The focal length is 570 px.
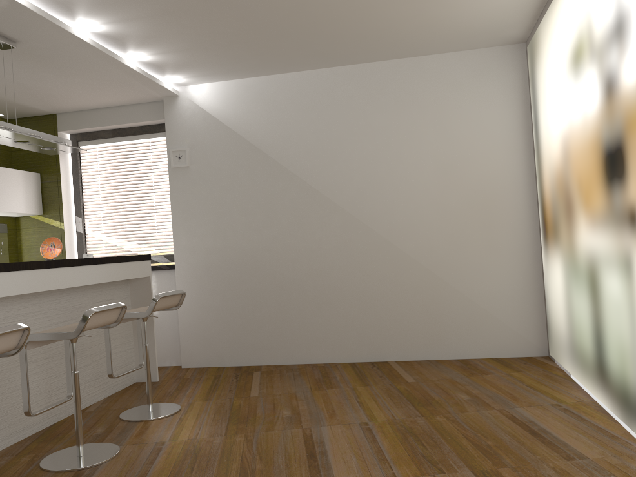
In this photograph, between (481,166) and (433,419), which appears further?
(481,166)

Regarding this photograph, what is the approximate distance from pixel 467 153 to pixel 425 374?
6.49 ft

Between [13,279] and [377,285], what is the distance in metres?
3.01

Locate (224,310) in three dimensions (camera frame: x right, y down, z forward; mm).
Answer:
(-901, 693, 5529)

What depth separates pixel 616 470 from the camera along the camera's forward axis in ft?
8.45

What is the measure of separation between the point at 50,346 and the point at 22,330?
1566 mm

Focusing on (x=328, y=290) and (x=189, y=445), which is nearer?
(x=189, y=445)

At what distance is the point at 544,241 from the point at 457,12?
1954 millimetres

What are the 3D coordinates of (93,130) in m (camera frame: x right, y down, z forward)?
(-2.37, -1.14, 6.04)

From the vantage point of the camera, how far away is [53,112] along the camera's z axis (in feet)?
19.4

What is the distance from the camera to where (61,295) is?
4160mm

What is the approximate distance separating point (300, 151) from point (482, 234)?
6.03 ft

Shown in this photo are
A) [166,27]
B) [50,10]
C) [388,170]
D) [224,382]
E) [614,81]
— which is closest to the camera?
[614,81]

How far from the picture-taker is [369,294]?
5278 mm

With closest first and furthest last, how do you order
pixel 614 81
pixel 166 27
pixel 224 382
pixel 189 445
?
pixel 614 81 < pixel 189 445 < pixel 166 27 < pixel 224 382

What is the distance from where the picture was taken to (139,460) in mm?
3133

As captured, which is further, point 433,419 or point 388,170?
point 388,170

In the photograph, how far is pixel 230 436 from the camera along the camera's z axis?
343 centimetres

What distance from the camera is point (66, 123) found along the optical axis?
19.5 feet

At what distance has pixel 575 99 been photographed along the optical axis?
3531 mm

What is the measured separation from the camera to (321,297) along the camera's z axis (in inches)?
211

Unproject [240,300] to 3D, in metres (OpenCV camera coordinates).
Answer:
(-0.74, 0.60, 5.50)

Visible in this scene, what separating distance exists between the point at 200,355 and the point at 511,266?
3031 millimetres
